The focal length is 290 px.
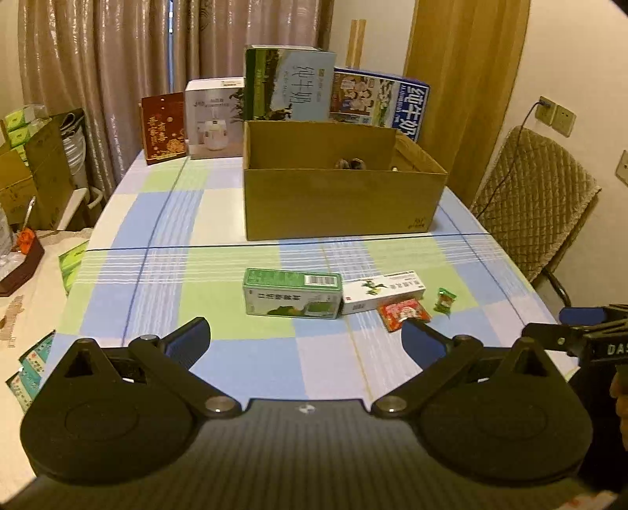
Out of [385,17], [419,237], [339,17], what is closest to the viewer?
[419,237]

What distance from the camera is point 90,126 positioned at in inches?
47.03

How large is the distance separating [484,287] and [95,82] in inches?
72.49

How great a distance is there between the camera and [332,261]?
1.511 feet

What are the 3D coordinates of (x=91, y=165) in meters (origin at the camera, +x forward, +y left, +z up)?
(1.339, 1.276, 0.497)

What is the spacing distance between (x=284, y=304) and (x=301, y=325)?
1.45 inches

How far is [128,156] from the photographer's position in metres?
1.444

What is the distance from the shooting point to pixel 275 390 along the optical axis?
0.960ft

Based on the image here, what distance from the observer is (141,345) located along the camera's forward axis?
0.083 m

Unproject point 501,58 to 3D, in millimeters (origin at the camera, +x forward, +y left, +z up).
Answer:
(706, -699, 686)

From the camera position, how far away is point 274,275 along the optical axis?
13.64 inches

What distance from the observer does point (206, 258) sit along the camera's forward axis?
0.435 metres

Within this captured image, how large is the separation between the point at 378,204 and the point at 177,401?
448 millimetres

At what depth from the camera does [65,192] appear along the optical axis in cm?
100.8

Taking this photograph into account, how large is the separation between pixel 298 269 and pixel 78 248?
67.2cm

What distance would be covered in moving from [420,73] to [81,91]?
1.634m

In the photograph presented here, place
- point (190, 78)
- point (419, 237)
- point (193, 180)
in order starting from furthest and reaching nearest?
point (190, 78)
point (193, 180)
point (419, 237)

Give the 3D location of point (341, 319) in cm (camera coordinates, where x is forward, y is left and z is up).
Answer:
(37.5, -4.6, -9.2)

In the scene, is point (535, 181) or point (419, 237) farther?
point (535, 181)

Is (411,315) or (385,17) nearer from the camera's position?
(411,315)

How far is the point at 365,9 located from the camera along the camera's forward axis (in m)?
0.842

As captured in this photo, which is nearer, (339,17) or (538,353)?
(538,353)

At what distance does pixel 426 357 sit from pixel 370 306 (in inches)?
11.20
